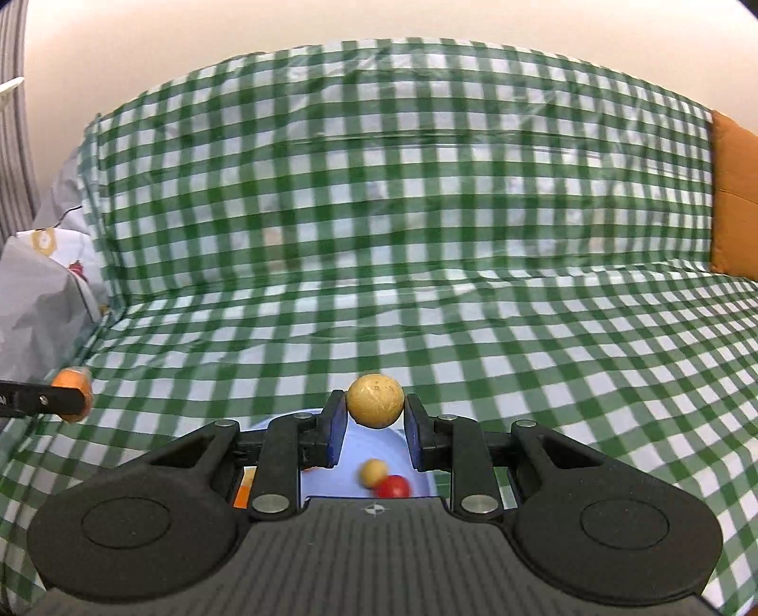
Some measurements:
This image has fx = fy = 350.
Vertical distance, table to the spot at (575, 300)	0.0 inches.
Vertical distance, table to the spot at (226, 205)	5.8 inches.
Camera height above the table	11.7 inches.
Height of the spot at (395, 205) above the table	4.4 inches.
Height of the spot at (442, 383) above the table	0.0 inches.
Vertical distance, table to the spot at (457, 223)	3.1 inches.
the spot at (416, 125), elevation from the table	9.7 inches.
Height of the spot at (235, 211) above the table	5.2 inches.
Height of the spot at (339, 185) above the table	6.0 inches.
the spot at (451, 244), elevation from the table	1.6 inches.
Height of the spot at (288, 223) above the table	3.9 inches.
